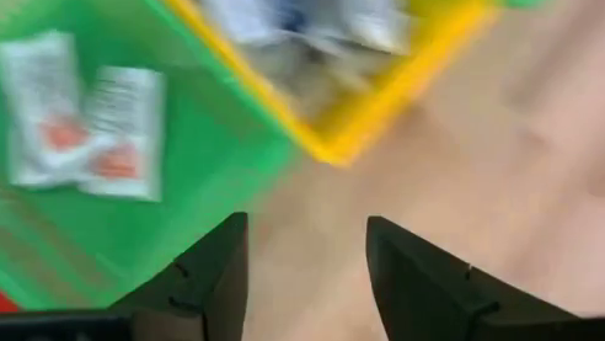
Of point (44,64) and point (461,251), which sits deeper in the scene? Point (461,251).
Which one is closer up, the yellow basket @ (396,99) or point (253,288)? The yellow basket @ (396,99).
What distance is point (546,111) from the camera at? (Unit: inches) Approx. 10.0 in.
What's the distance to point (126,268) from the camera position? (Unit: inches) Approx. 7.5 in.
Quick one: point (421,181) or point (110,216), which is farther out from the camera? Point (421,181).
Could you work out the distance between the yellow basket @ (396,99) and point (461,251)? (Unit: inches) Approx. 4.4 in.
